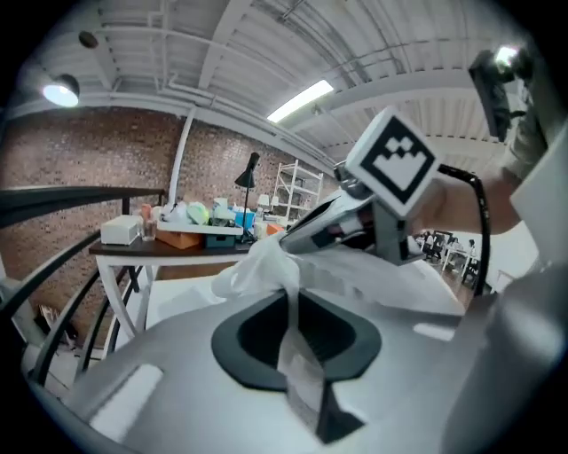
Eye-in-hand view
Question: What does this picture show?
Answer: It shows a wide-angle view from a gripper near white, crumpled material, with a cluttered table and an industrial-style room in the background.

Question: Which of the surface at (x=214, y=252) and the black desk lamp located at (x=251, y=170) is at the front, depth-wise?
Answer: The surface at (x=214, y=252)

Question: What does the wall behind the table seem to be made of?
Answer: Reddish-brown brick

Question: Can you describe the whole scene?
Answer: A gripper is close to some white, cloth-like material in a large room with a white beamed ceiling. Behind it, a table with a dark top holds boxes, a lamp and assorted items, with shelving nearby. A person's hand is at the right, next to a device bearing a black and white square marker.

